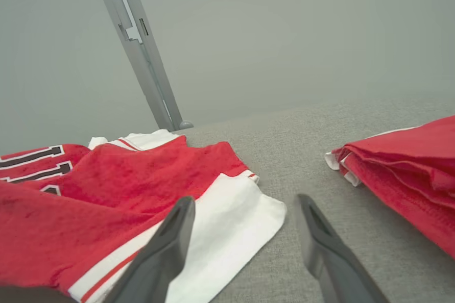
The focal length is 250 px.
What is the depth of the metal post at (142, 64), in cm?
63.8
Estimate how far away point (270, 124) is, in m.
0.338
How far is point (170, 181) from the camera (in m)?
0.225
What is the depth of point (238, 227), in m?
0.191
